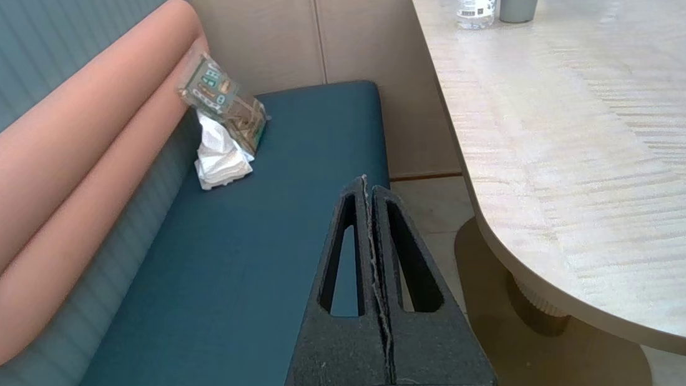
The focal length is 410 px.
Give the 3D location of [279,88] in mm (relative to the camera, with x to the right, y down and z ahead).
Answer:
(-236, -392, 1516)

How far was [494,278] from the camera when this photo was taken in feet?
4.035

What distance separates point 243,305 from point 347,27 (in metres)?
1.030

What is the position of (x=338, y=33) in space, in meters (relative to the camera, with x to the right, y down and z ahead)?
(-0.013, -0.544, 1.390)

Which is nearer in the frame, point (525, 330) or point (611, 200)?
point (611, 200)

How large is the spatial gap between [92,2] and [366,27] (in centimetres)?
84.6

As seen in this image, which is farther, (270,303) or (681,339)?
(270,303)

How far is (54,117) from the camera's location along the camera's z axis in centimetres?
61.9

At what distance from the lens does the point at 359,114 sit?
1.228 m

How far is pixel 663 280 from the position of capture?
30.4cm

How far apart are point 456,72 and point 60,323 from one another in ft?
2.473

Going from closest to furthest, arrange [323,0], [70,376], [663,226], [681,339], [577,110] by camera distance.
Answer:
[681,339]
[663,226]
[577,110]
[70,376]
[323,0]

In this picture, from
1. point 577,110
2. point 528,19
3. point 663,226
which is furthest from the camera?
point 528,19

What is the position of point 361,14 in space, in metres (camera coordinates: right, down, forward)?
(0.064, -0.589, 1.348)

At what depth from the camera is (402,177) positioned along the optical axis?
1.759 m

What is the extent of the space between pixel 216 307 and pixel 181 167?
49.1 cm

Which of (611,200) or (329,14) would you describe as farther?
(329,14)

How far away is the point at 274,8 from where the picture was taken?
1336 mm

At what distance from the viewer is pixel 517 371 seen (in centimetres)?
100.2

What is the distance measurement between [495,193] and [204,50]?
40.78 inches

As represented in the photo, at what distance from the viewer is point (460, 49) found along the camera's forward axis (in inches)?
27.88

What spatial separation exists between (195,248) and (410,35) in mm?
1005

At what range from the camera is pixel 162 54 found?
93.5cm
